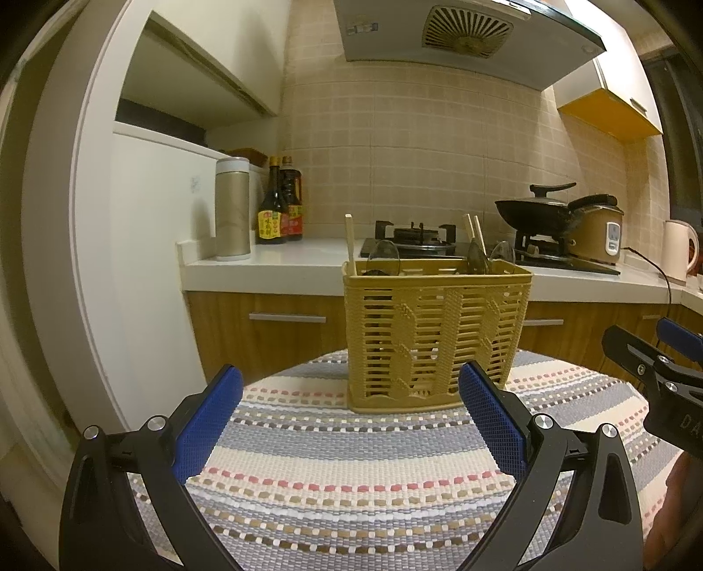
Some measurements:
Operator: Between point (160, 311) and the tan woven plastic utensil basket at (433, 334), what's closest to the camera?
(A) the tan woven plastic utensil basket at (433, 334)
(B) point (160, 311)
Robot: A
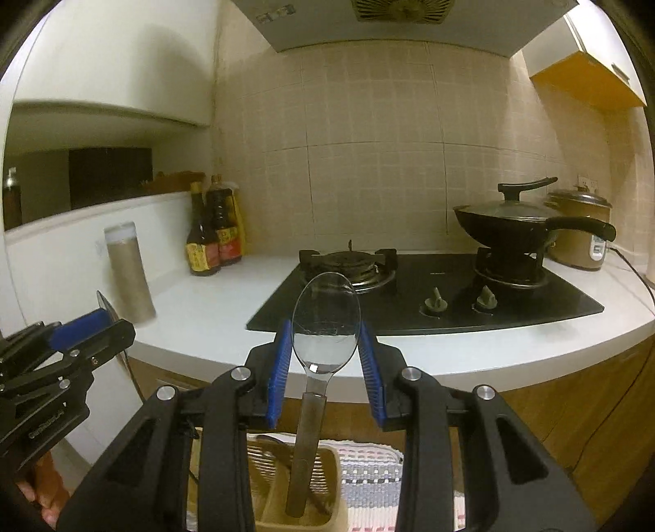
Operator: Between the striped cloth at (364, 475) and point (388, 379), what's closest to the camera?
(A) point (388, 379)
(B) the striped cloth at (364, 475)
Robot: A
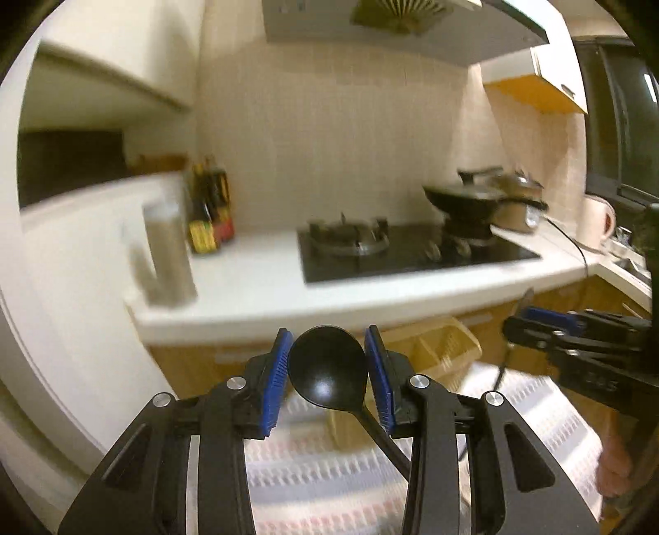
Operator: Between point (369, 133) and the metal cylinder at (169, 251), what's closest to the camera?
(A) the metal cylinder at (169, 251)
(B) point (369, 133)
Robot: A
